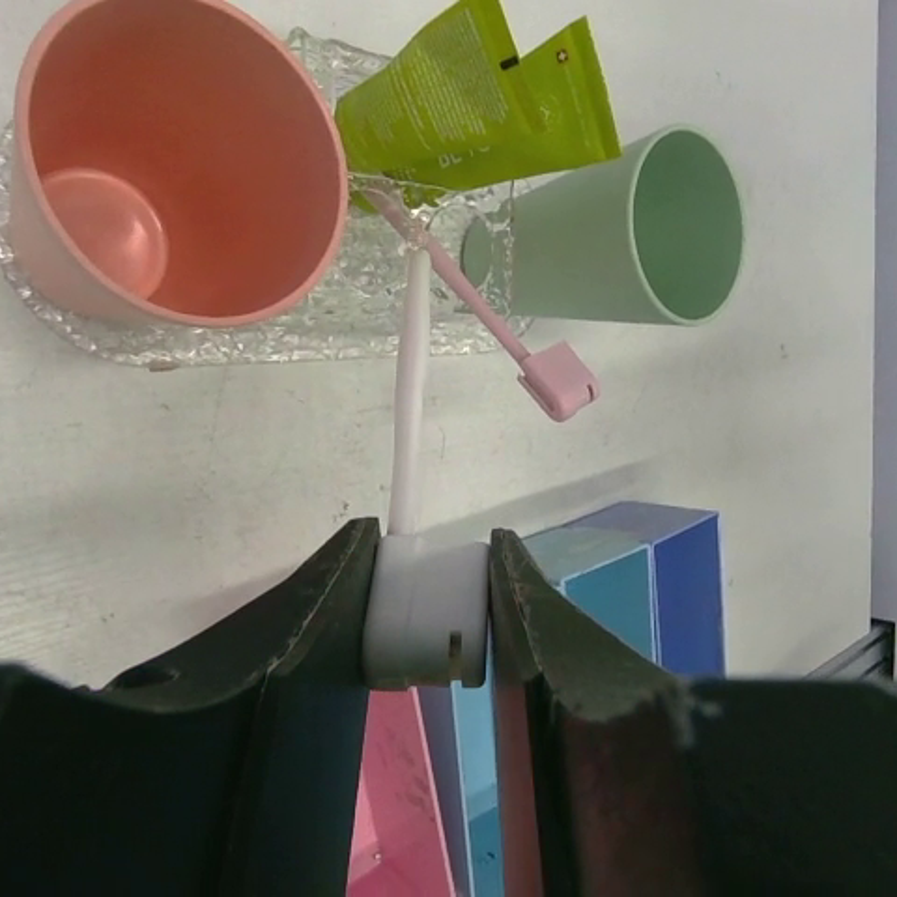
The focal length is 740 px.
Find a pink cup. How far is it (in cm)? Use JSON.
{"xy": [180, 182], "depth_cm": 28.4}
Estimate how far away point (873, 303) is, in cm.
75.1
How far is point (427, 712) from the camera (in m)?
0.360
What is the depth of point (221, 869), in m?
0.063
